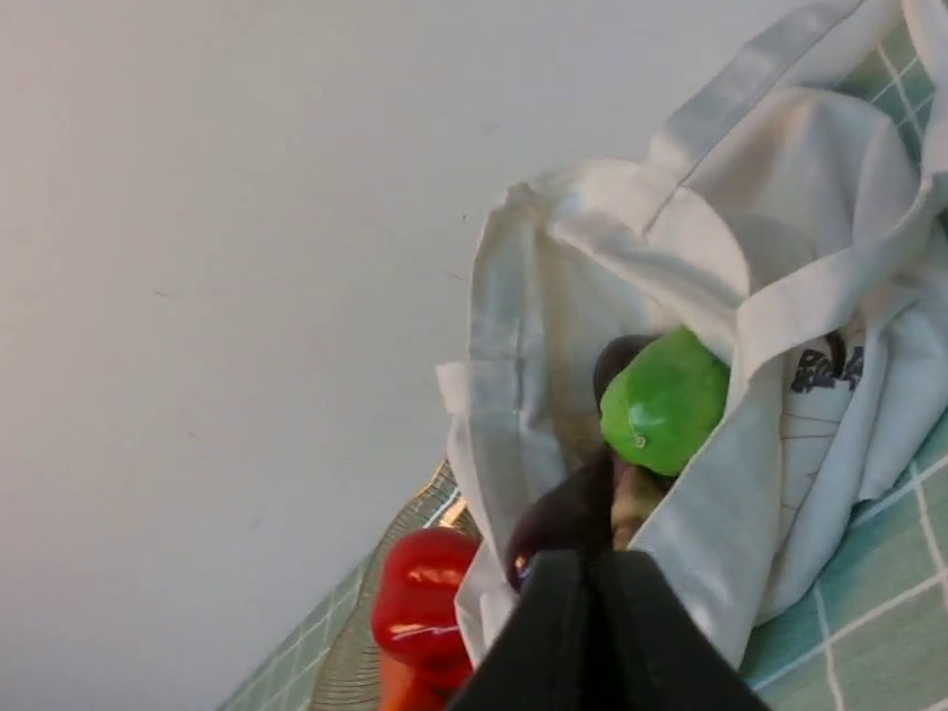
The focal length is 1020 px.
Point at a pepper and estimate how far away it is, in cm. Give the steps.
Pixel: (430, 556)
Edge pixels: (419, 675), (428, 528)
Size in the image = √((428 − 419)² + (675 − 528)²) = 147 px
Actual size ≈ 6.3 cm
Depth = focal length × actual size ÷ size in the image = 1020 × 6.3 ÷ 147 = 43.7 cm
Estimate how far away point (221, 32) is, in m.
0.500
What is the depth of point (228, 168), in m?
0.548
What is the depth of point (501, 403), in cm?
45.6
